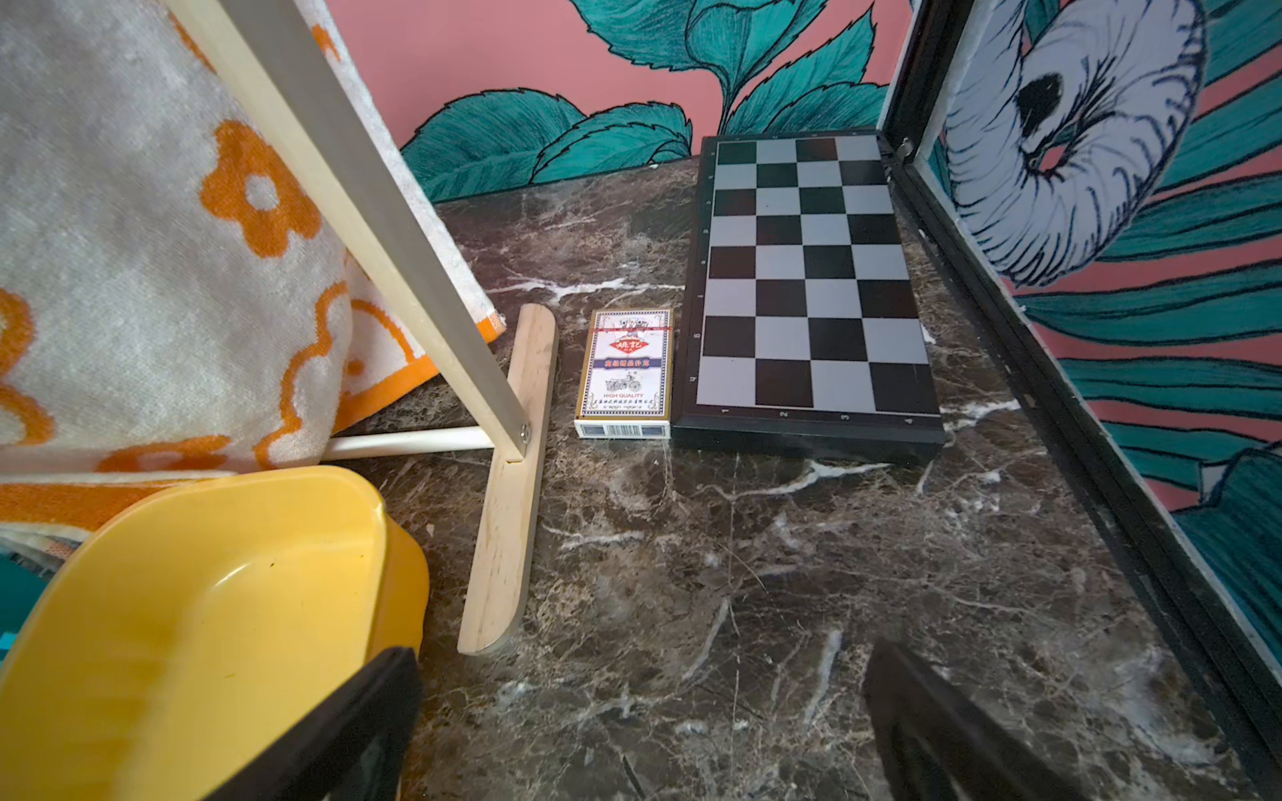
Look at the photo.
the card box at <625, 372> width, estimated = 55 millimeters
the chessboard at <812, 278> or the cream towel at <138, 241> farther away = the chessboard
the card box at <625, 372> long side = 88 millimeters
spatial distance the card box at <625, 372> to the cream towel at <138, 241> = 218 millimeters
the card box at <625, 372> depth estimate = 288 millimeters
